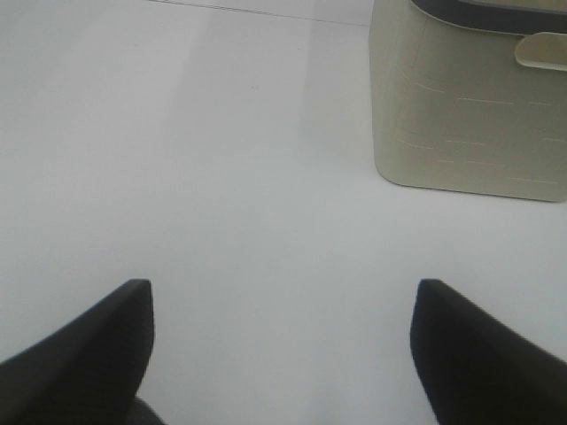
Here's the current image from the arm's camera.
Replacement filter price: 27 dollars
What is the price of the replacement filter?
The replacement filter costs 27 dollars.

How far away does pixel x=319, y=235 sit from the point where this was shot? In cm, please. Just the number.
43.9

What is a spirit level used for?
A spirit level is used to check whether a surface is perfectly horizontal or vertical.

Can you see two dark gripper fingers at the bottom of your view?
Yes, two dark fingers show at the bottom corners.

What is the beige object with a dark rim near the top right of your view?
It looks like a beige bin with a black liner around its rim.

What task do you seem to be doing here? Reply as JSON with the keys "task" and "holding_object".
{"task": "unclear", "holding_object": false}

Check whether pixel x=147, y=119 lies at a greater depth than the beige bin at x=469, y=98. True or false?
True

